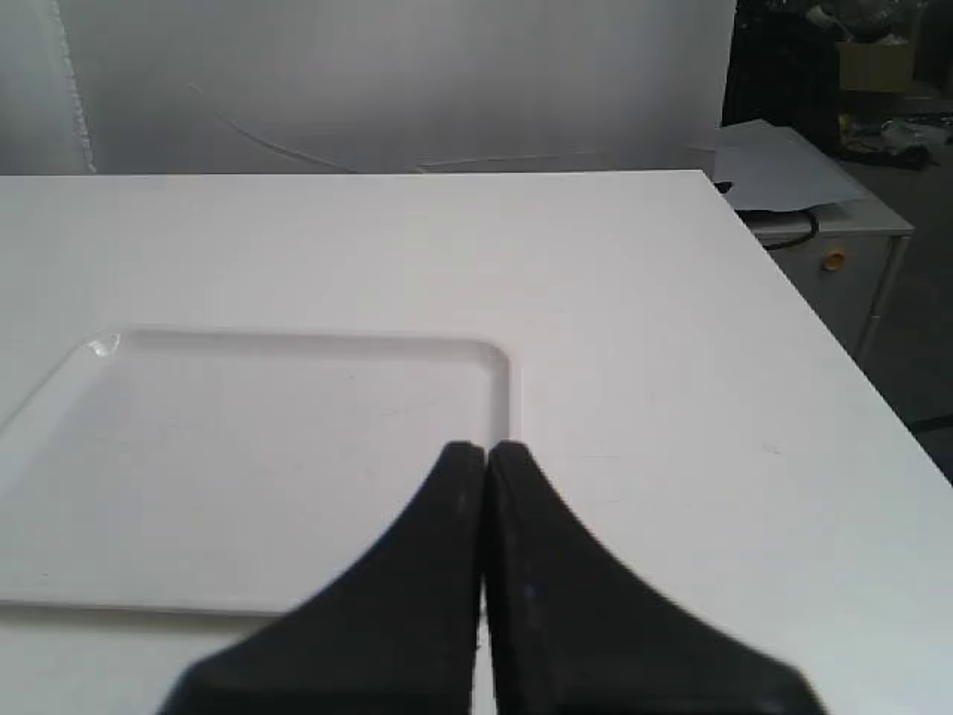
the tray @ (255, 464) sideways distance from gripper:
10.7 cm left.
the tray @ (255, 464) forward separation from the gripper tips along the approach axis:
21.5 cm.
